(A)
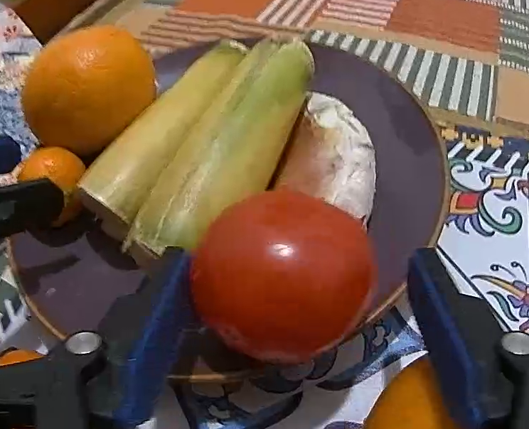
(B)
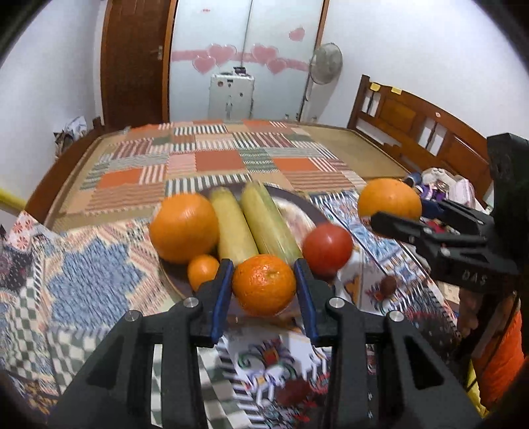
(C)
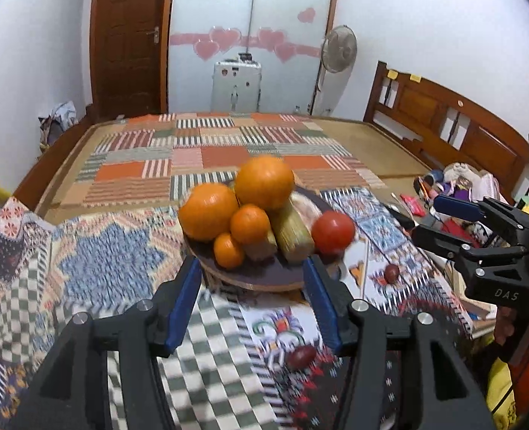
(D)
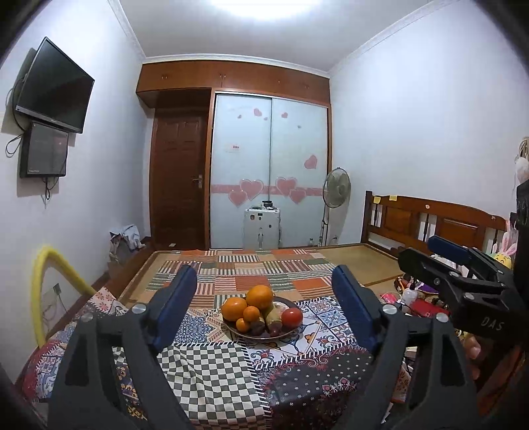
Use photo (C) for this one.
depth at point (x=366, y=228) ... 0.329 m.
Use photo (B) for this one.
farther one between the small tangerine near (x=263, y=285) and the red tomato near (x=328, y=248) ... The red tomato.
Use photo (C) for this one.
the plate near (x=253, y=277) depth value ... 0.225 m.
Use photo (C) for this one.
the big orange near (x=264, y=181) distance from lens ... 0.225 m.
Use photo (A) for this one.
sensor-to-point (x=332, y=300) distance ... 0.102 m.
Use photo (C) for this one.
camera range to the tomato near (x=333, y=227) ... 0.228 m.
